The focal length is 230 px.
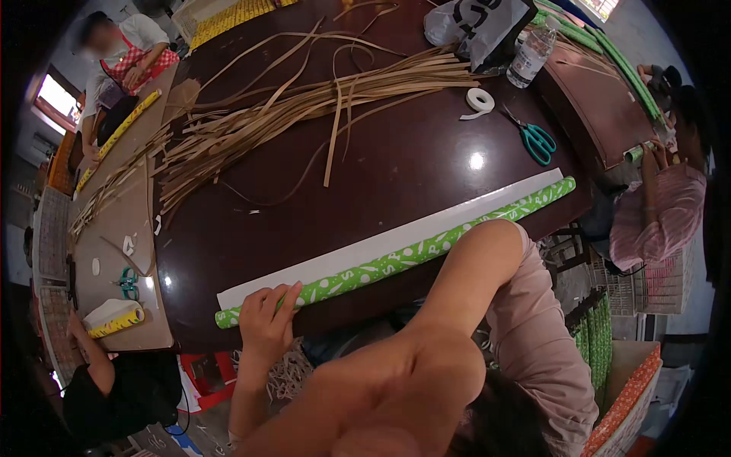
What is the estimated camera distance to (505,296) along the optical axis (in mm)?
201

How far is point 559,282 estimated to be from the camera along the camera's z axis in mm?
1008

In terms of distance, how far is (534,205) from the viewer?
317 mm

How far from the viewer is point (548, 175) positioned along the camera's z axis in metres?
0.352

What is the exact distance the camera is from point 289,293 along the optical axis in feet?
0.968

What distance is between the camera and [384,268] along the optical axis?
30.6 cm

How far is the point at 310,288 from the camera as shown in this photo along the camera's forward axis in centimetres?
30.6

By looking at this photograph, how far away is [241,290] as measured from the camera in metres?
0.324
